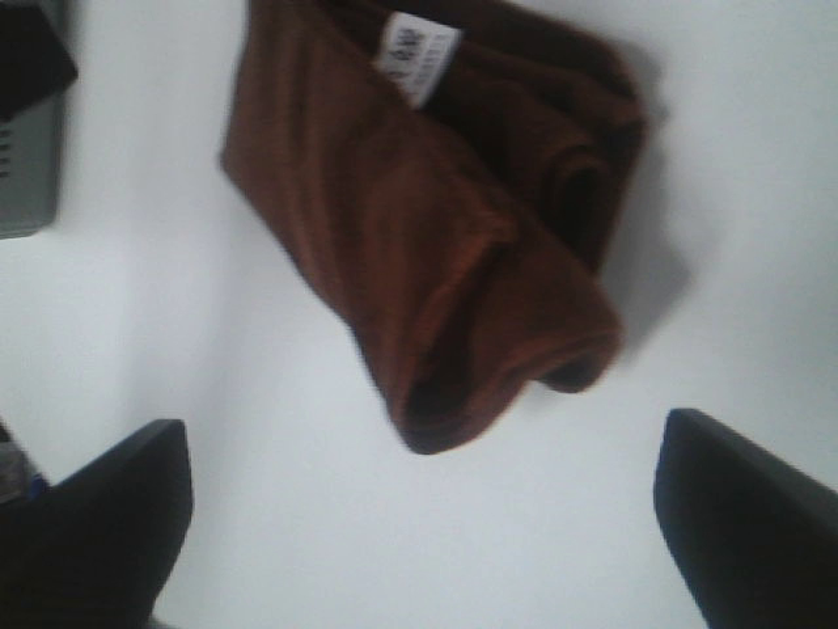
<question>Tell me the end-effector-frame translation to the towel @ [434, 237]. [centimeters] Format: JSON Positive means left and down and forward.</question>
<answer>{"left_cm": -0.5, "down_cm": -2.4, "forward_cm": 6.5}</answer>
